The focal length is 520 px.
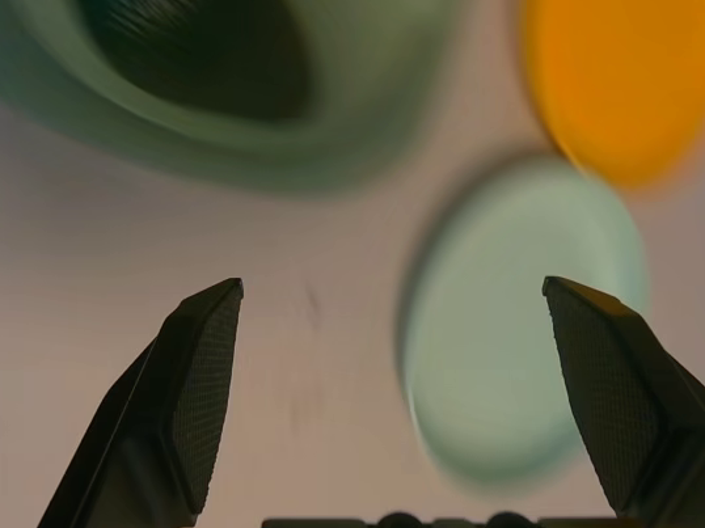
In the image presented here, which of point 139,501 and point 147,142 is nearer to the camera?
point 139,501

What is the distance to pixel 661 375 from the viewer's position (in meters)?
0.085

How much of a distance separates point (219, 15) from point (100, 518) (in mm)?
189

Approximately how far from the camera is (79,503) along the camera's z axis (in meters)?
0.067

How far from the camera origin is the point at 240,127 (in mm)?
214

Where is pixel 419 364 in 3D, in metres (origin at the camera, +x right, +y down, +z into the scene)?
(0.037, 0.055, 0.281)

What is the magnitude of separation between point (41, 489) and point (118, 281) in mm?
89

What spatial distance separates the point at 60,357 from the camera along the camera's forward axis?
19.8cm

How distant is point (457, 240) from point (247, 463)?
0.507 feet

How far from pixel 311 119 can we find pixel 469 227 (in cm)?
10.6

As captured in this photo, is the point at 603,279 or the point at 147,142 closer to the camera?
the point at 147,142

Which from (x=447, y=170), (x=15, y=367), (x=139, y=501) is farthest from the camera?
(x=447, y=170)

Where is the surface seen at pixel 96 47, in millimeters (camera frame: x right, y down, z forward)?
(-92, -78, 184)

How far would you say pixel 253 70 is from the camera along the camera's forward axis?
0.212 metres

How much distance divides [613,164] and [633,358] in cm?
27.2

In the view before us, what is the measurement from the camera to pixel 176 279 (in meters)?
0.213

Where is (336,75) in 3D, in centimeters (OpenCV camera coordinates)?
(-0.7, -8.3, 22.7)

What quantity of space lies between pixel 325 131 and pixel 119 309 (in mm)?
115

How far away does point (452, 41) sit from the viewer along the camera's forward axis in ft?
0.822

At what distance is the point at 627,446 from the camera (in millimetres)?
88

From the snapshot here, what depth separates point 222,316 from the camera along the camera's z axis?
0.108 m

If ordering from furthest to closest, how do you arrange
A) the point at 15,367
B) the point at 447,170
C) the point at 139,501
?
the point at 447,170
the point at 15,367
the point at 139,501

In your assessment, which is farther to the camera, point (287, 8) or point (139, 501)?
point (287, 8)
